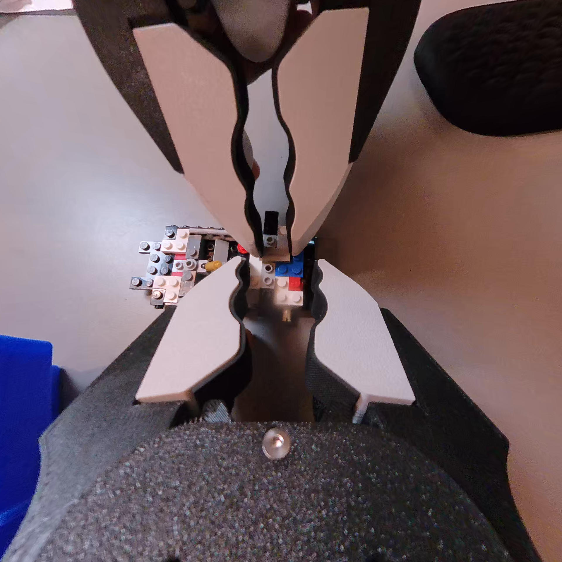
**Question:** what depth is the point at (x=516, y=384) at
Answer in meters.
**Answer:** 0.134

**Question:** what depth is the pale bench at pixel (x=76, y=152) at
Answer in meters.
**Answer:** 0.187

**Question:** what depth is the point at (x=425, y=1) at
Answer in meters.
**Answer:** 0.237

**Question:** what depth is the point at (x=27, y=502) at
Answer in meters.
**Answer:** 0.088

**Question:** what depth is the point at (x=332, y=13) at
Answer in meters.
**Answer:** 0.065

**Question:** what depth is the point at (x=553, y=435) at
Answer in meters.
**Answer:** 0.126

